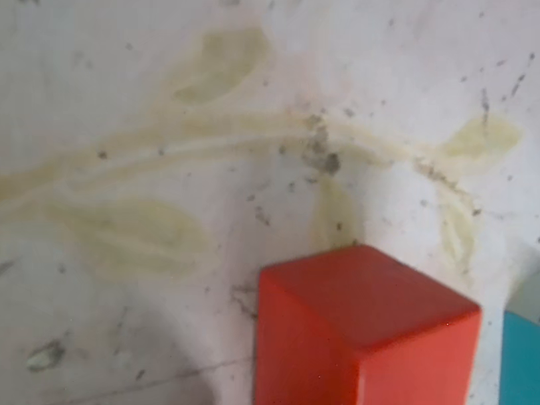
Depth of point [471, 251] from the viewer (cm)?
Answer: Roughly 12.9 centimeters.
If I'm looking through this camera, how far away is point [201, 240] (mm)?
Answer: 82 millimeters or so.
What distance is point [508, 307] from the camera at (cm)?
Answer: It's roughly 14.8 centimeters from the lens.
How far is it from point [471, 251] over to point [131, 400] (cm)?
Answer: About 9.5 centimeters apart.
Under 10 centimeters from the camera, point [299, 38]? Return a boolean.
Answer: True
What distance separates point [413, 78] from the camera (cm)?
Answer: 10.0 centimeters, roughly.
